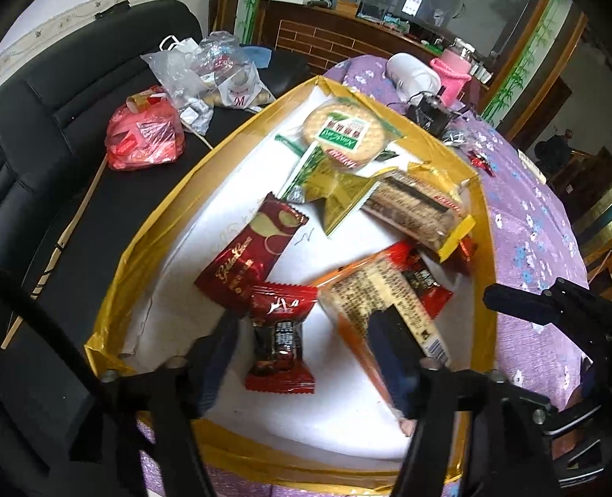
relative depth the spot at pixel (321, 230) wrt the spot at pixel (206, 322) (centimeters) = 5
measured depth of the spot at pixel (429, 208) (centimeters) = 17
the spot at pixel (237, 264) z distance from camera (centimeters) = 14
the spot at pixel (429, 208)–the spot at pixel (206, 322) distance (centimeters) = 17
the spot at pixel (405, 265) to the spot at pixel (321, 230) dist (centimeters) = 7
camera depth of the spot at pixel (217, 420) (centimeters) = 10
